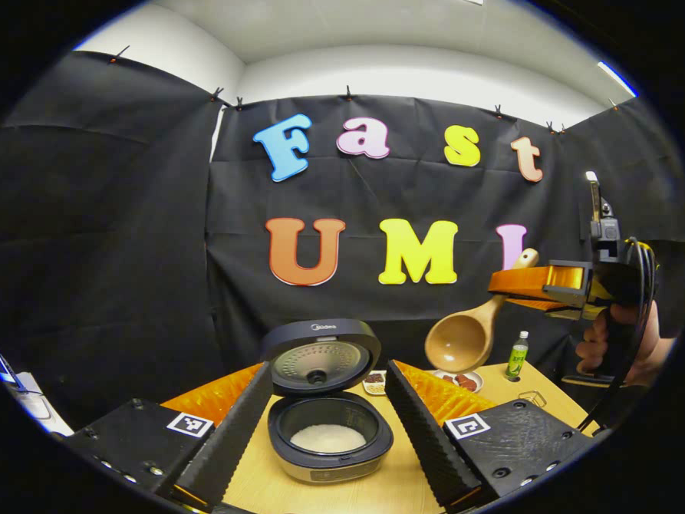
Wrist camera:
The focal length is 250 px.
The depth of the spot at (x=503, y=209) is 862 millimeters.
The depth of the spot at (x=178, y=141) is 707 millimeters.
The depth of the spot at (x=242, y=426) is 78 millimeters.
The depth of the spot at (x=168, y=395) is 627 millimeters.
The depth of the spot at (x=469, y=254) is 906 millimeters.
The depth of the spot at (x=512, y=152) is 827 millimeters.
